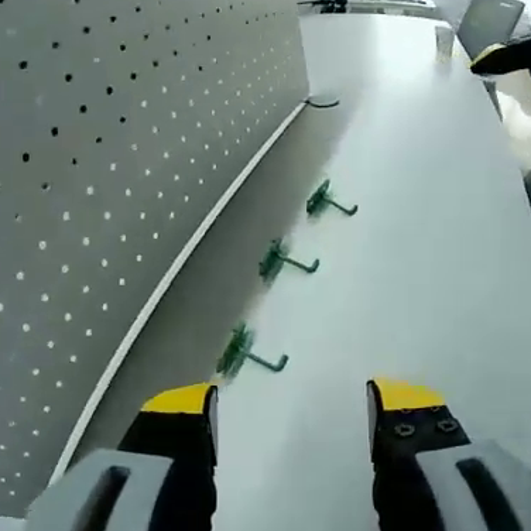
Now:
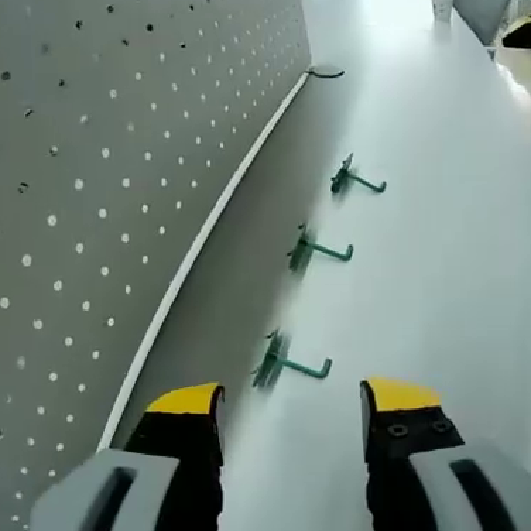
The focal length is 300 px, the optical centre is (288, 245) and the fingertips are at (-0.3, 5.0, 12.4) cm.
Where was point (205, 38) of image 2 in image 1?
[204, 65]
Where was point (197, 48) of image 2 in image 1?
[196, 77]
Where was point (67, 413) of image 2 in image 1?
[44, 404]
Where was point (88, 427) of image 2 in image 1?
[63, 417]
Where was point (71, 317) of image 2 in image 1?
[54, 324]
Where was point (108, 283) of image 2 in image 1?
[87, 299]
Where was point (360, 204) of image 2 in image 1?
[334, 224]
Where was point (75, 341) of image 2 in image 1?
[56, 344]
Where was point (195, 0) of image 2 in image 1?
[198, 23]
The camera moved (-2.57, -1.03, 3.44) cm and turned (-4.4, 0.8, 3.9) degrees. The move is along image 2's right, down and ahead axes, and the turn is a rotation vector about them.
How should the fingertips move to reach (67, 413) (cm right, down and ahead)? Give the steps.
In image 1: (44, 404)
Lens distortion: too large to triangulate
Depth ≈ 13.1 cm
Right of the camera ≈ -14.4 cm
Down from the camera ≈ 10.9 cm
From the fingertips = (right, down, depth) − fingertips = (-14.4, 10.9, 13.1) − (-0.3, 5.0, 12.4) = (-14.1, 5.9, 0.7) cm
Would closing now pinch that exact spot? no
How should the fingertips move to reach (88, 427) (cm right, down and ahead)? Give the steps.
In image 1: (63, 417)
Lens distortion: too large to triangulate
Depth ≈ 14.7 cm
Right of the camera ≈ -14.2 cm
Down from the camera ≈ 12.9 cm
From the fingertips = (right, down, depth) − fingertips = (-14.2, 12.9, 14.7) − (-0.3, 5.0, 12.4) = (-13.9, 7.9, 2.3) cm
Would closing now pinch that exact spot? no
